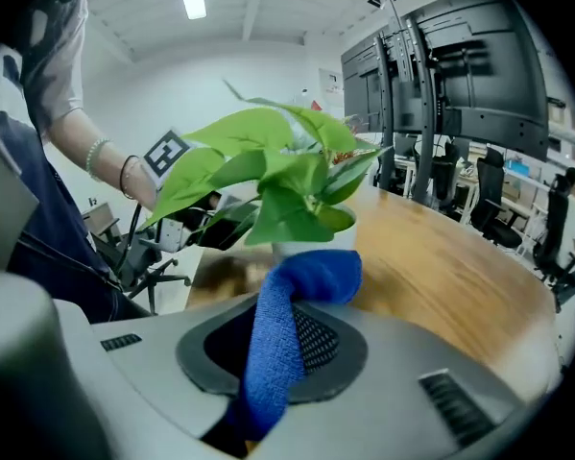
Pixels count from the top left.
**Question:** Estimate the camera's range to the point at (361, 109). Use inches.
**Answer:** About 29.5 inches.

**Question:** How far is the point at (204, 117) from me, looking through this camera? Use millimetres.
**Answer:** About 1452 millimetres.

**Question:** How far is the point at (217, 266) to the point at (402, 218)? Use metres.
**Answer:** About 0.417 metres.

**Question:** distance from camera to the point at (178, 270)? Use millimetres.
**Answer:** About 1192 millimetres.

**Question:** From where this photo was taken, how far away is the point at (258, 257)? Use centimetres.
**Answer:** About 22.8 centimetres.

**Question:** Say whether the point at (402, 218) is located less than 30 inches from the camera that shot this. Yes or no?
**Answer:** Yes.

